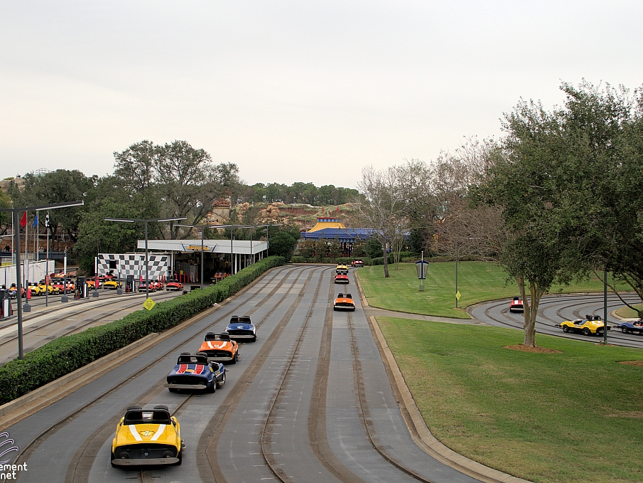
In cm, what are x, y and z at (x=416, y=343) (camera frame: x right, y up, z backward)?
(534, -570, -3194)

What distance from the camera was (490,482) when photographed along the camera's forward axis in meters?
11.4

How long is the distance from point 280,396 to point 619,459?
428 inches

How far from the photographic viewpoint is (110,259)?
7466 cm

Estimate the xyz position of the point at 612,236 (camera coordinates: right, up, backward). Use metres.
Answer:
(8.12, 0.14, -15.79)

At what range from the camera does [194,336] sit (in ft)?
112

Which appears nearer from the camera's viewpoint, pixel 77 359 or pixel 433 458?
pixel 433 458

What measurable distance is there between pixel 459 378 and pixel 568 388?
3870 millimetres

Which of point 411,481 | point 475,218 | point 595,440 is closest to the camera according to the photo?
point 411,481

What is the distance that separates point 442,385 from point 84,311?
110 feet

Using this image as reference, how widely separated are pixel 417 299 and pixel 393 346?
3115 cm

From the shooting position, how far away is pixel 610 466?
38.9 ft

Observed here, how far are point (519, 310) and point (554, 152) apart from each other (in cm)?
4210

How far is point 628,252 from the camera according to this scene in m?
16.2

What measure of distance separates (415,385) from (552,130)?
9848 millimetres

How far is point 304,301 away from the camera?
5550cm

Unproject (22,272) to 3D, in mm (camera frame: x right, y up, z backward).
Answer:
(-32385, -3392, -62850)

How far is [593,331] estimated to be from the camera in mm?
43941

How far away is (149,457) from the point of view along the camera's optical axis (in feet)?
39.7

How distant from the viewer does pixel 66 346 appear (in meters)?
21.4

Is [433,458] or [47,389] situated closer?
[433,458]

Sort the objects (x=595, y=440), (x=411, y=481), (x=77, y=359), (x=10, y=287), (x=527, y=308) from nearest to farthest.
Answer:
(x=411, y=481)
(x=595, y=440)
(x=77, y=359)
(x=527, y=308)
(x=10, y=287)

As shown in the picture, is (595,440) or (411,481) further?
(595,440)
